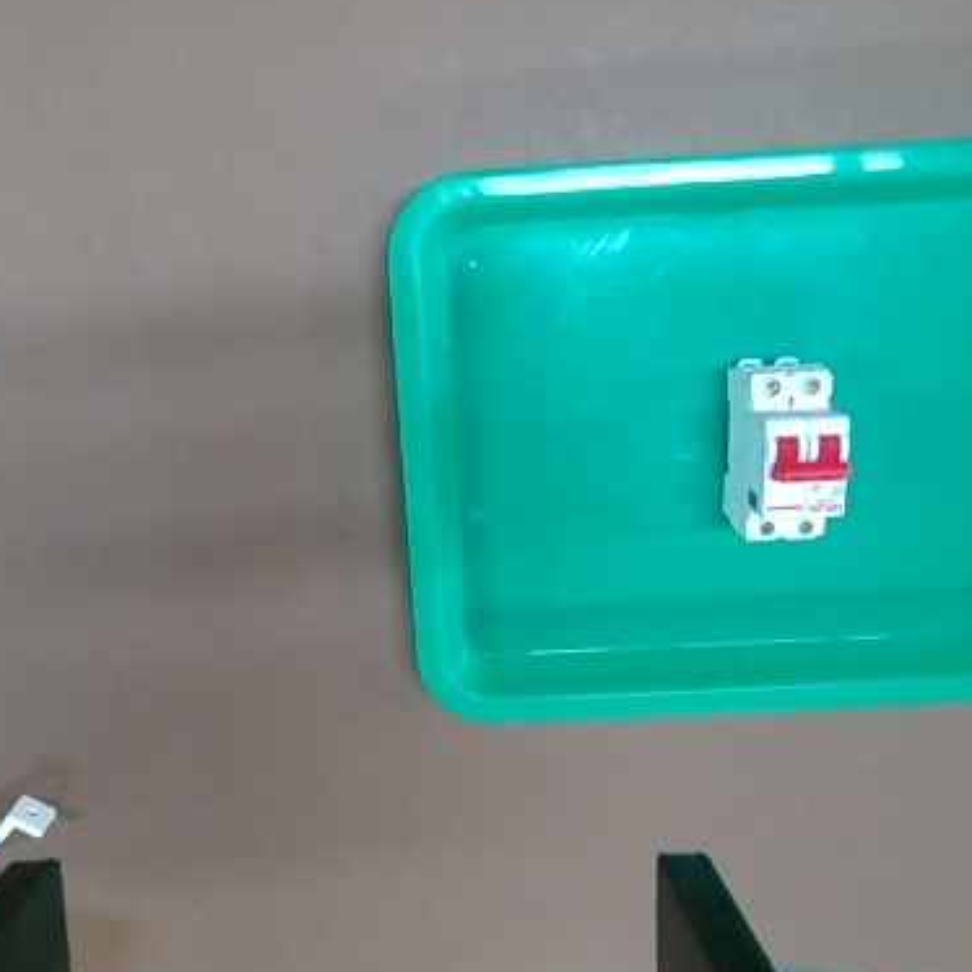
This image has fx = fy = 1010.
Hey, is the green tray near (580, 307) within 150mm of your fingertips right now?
nope

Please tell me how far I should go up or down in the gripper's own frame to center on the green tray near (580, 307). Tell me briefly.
It's 117mm up in the gripper's frame.

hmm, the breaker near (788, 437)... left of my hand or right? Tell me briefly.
Measured against the claw, the breaker near (788, 437) lies right.

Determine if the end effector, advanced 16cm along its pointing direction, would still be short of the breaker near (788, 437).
yep

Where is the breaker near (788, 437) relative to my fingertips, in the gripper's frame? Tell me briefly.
Move the gripper 165mm right, 59mm up and 264mm forward.

